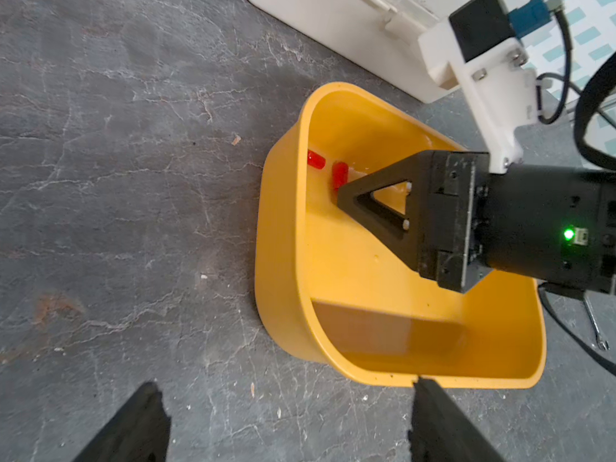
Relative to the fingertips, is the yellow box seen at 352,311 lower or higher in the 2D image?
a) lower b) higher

b

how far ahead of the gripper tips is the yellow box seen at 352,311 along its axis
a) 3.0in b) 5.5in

b

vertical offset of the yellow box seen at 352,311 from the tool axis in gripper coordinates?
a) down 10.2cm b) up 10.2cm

a

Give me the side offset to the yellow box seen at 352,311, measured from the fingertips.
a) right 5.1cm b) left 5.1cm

a

